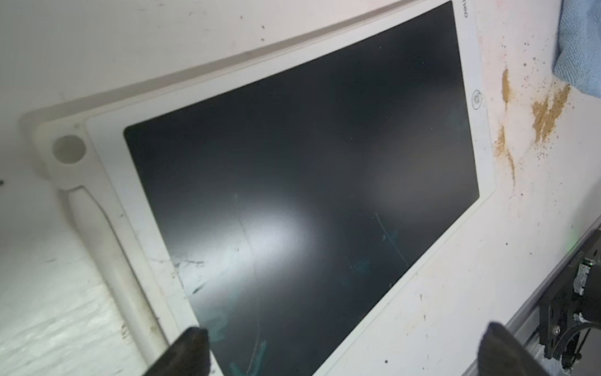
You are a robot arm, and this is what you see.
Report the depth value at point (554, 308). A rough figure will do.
Around 0.39 metres.
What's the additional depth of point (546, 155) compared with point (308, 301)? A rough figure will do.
By about 0.16 metres.
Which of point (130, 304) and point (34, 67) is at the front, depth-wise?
Point (34, 67), by the look of it.
